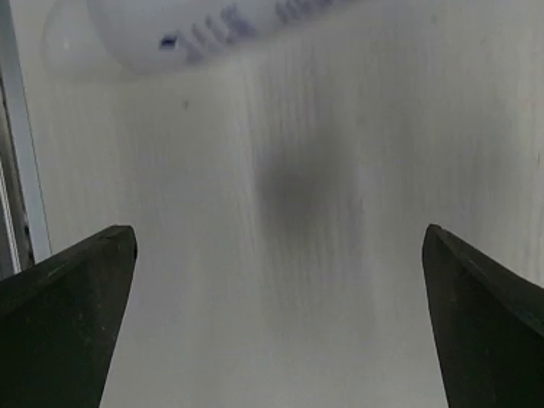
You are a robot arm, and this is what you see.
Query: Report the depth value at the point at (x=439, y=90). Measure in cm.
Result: 18.5cm
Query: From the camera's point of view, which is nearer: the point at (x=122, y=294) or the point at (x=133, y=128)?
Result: the point at (x=122, y=294)
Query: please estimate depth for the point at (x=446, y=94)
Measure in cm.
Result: 18.5cm
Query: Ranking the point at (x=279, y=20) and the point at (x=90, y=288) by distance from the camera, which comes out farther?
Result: the point at (x=279, y=20)
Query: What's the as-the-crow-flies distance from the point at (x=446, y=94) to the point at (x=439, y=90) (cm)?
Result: 0.3cm
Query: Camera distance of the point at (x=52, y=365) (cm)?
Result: 10.5cm
